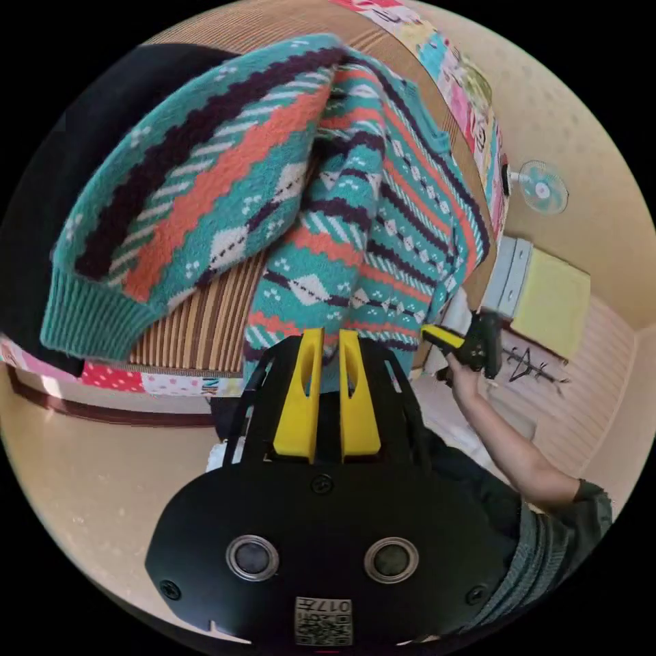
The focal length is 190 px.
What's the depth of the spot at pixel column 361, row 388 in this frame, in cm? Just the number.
8
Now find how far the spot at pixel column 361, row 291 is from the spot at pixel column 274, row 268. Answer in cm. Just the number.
19
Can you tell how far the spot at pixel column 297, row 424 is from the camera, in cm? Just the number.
7
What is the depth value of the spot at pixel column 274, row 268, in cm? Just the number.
20
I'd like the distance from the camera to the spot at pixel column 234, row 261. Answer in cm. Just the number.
16
